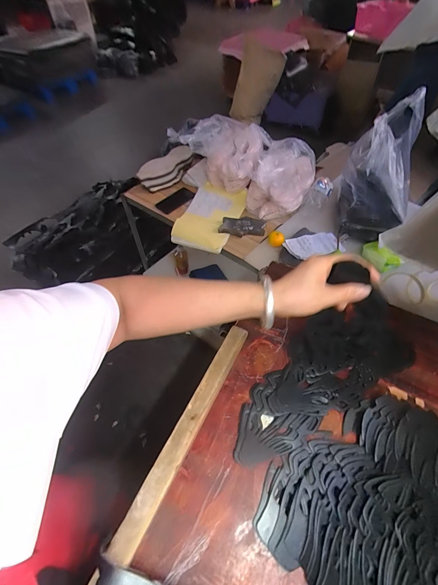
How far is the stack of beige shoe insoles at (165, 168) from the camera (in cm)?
116.3
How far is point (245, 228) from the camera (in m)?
0.994
